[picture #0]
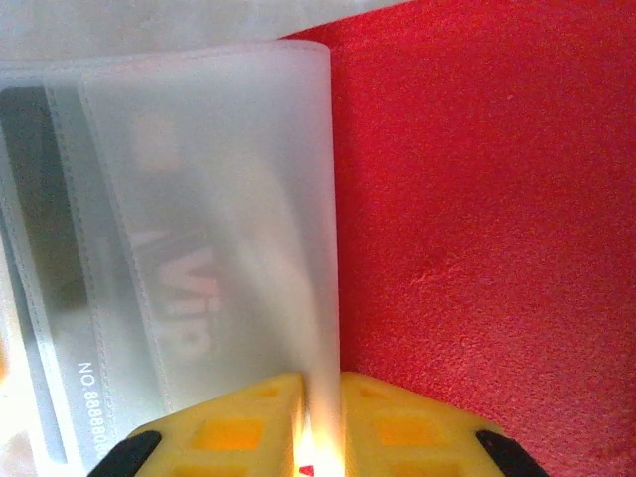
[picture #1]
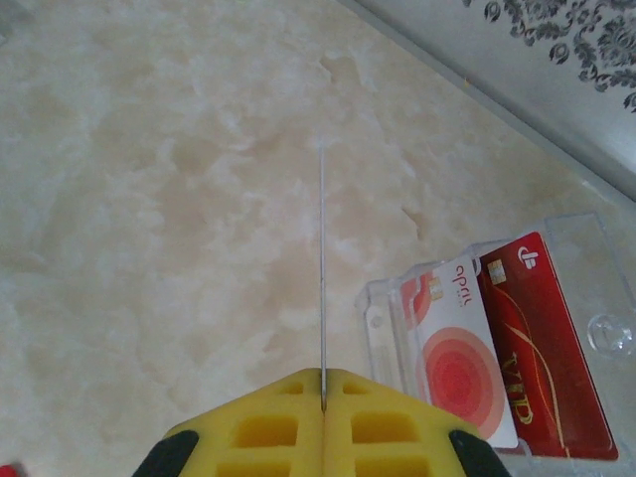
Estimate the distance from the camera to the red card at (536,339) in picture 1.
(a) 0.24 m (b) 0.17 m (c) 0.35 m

b

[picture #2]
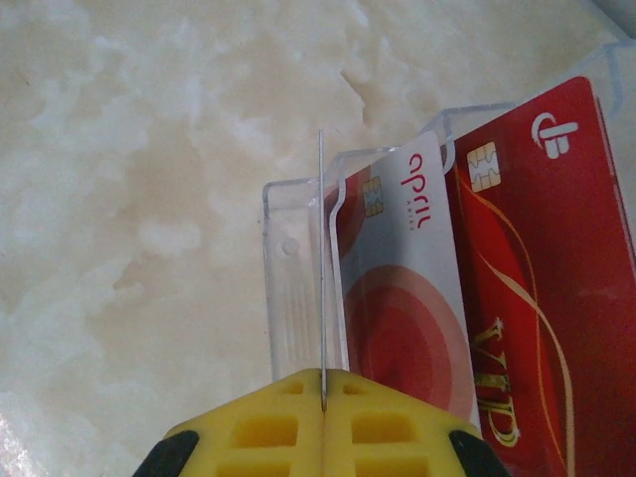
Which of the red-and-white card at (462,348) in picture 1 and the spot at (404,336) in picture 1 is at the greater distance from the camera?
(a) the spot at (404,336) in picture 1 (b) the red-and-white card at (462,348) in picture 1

a

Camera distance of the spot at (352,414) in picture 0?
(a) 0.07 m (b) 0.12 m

a

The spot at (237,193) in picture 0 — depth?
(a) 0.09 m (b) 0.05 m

a

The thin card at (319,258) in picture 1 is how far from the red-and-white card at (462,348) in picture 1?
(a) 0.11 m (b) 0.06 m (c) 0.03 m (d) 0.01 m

a

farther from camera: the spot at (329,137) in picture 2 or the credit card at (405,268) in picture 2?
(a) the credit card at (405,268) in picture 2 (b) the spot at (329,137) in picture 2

b

